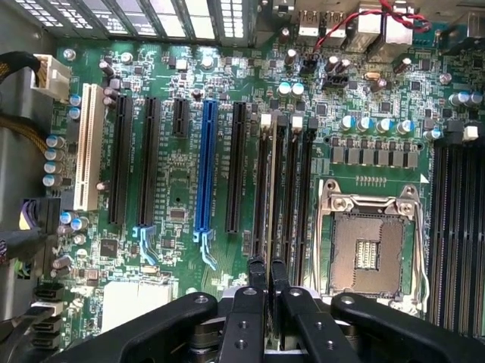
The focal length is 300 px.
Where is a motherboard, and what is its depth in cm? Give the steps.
Pixel: (228, 155)
Edge pixels: (49, 193), (432, 185)
Size in pixels = sqrt((432 - 49)**2 + (193 - 185)**2) = 383 px
True size ~ 27.3 cm
Distance = focal length * true size / size in pixels = 300 * 27.3 / 383 = 21.4 cm
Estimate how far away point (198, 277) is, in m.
0.211
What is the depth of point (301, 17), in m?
0.197
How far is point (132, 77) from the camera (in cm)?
21.3
